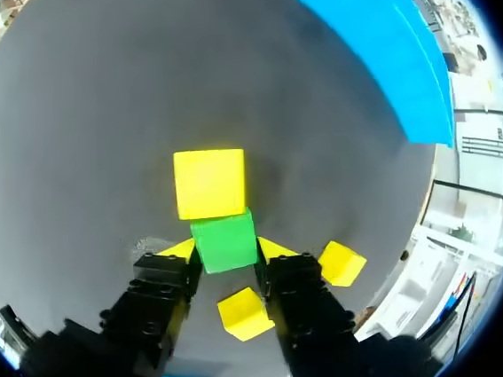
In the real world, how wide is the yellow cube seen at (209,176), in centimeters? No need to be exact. 3 cm
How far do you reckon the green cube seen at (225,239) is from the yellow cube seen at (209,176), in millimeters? 33 mm
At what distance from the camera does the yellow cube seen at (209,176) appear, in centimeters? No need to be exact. 8 cm
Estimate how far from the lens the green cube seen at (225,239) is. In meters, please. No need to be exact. 0.09 m
